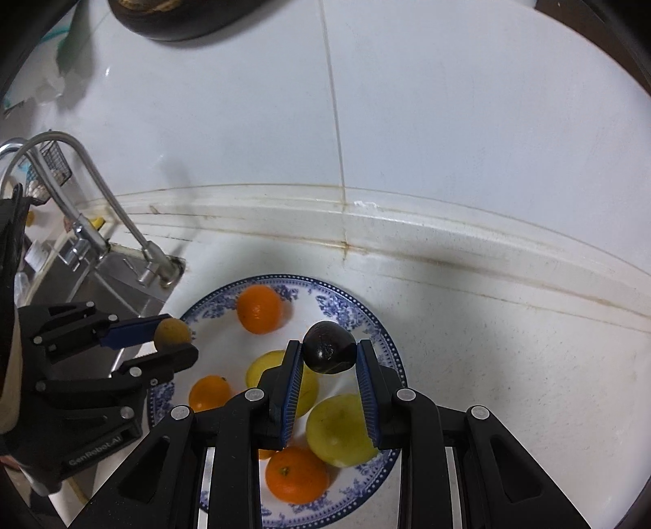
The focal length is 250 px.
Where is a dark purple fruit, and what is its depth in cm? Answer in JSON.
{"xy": [329, 352], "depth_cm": 10.6}
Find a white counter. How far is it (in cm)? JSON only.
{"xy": [508, 366], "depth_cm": 16.2}
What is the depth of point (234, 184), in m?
0.251
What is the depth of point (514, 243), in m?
0.182
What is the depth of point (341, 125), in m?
0.167
